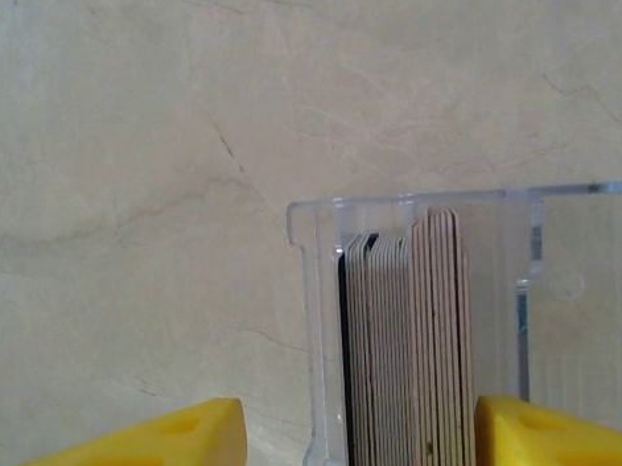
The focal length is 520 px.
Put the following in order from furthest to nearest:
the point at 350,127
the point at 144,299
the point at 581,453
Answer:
the point at 144,299 → the point at 350,127 → the point at 581,453

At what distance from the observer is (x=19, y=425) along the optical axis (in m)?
0.272

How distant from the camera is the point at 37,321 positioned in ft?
0.857

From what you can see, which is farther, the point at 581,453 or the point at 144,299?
the point at 144,299

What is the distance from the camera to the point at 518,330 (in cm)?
17.0

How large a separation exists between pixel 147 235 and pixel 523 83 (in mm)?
163

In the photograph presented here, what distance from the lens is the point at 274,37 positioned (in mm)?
199

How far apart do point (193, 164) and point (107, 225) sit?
53 millimetres

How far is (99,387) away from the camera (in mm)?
248

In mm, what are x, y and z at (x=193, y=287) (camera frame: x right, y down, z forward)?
(-49, 23, 222)

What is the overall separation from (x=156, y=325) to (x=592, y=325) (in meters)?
0.173

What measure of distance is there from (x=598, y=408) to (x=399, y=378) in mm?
110

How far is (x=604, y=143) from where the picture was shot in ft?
0.510

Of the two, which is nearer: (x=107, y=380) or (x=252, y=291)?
(x=252, y=291)

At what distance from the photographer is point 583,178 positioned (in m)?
0.159

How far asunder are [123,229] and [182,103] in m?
0.062

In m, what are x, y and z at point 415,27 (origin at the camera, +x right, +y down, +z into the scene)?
(0.036, -0.071, 0.177)

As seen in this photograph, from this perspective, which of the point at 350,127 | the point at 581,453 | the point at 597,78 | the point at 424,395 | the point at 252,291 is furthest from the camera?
the point at 252,291

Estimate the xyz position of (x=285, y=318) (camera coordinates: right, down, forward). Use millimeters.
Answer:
(-10, 34, 205)

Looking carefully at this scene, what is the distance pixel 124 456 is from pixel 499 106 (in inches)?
5.83

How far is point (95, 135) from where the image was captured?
23.8cm

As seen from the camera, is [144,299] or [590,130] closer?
[590,130]

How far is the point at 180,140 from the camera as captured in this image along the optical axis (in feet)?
0.721
